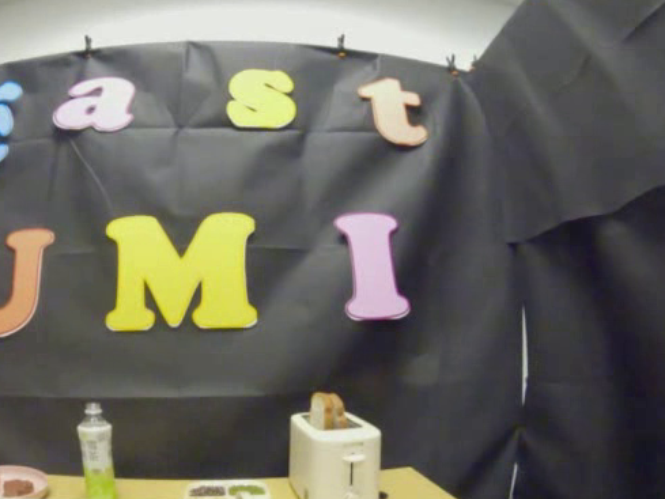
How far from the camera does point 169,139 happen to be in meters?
1.05

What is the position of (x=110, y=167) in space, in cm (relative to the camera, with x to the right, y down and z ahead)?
(-52.8, -26.2, 98.2)

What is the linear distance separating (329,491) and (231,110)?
1056 mm

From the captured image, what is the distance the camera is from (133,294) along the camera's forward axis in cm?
90.2

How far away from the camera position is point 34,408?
74.4 cm

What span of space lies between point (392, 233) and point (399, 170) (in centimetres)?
22.0

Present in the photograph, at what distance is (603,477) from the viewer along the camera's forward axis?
27.20 inches

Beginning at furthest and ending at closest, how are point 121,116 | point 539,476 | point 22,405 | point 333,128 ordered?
point 333,128 → point 121,116 → point 539,476 → point 22,405

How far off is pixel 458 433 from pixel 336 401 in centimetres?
44.9

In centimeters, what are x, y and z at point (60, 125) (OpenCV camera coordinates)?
(-68.7, -43.5, 97.7)

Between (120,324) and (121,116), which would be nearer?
(120,324)

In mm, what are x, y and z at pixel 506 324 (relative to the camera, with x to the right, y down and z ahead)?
(467, 199, 1088)

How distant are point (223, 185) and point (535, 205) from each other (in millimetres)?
795

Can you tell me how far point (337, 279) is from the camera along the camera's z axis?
1.03 meters

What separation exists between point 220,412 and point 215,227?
1.595 ft

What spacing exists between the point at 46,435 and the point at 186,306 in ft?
1.56

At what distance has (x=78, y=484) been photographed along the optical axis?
654 millimetres

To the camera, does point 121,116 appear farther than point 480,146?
No

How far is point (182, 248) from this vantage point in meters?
0.96

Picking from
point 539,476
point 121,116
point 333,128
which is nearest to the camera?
point 539,476

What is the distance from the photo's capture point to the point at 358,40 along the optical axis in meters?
1.35

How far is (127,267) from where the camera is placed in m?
0.92

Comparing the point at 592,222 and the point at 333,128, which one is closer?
the point at 592,222
